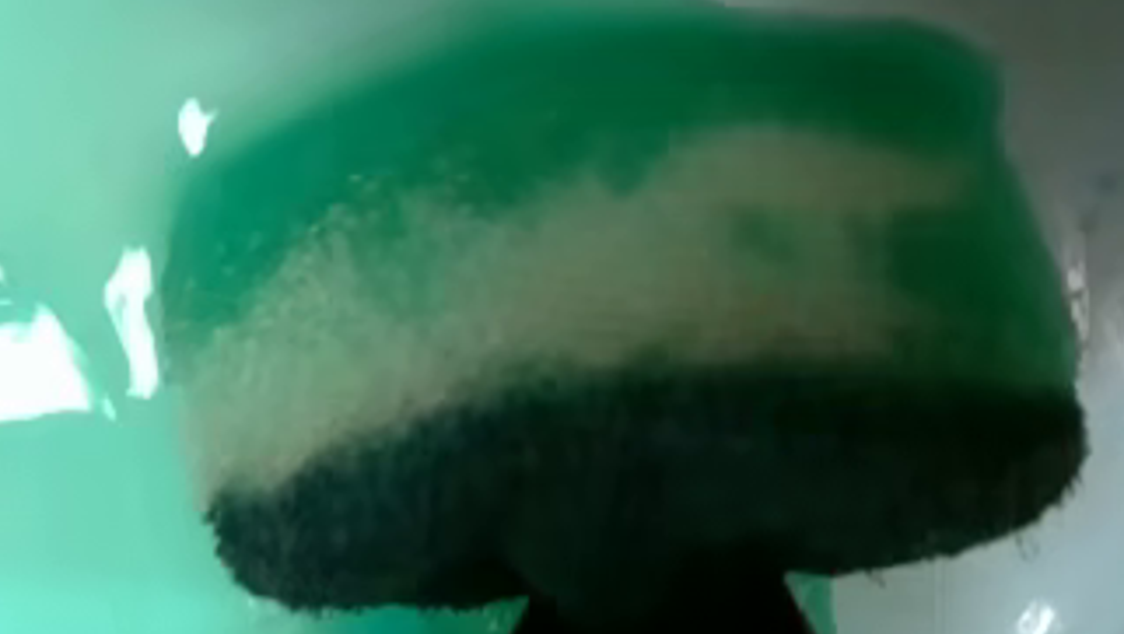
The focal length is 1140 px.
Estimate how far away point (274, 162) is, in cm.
7.6
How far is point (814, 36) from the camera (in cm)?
8.0
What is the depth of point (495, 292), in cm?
7.7
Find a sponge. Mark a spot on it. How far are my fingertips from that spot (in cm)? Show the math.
Where the fingertips would meet: pixel (660, 596), depth ~ 9.5 cm
Sponge: pixel (618, 327), depth ~ 7.7 cm
Forward = object depth - fingertip depth = 7.7 - 9.5 = -1.8 cm
Right of the fingertips ~ -0.3 cm
Down from the fingertips ~ -2.5 cm
Distance = sqrt(forward**2 + right**2 + down**2) = sqrt((-1.8)**2 + (-0.3)**2 + (-2.5)**2) = 3.1 cm
